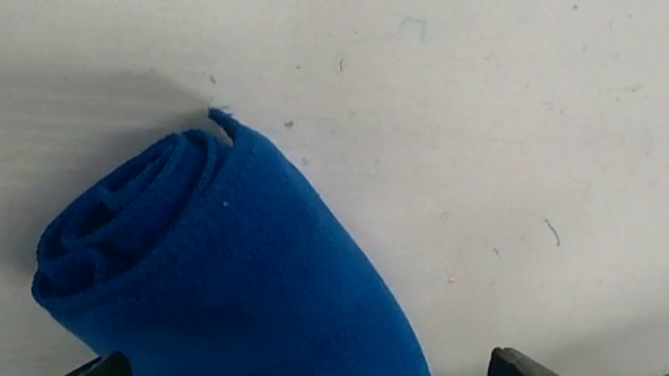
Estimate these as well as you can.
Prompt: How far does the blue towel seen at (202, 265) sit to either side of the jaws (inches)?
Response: 1.2 inches left

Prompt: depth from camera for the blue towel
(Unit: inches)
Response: approximately 6.4 inches

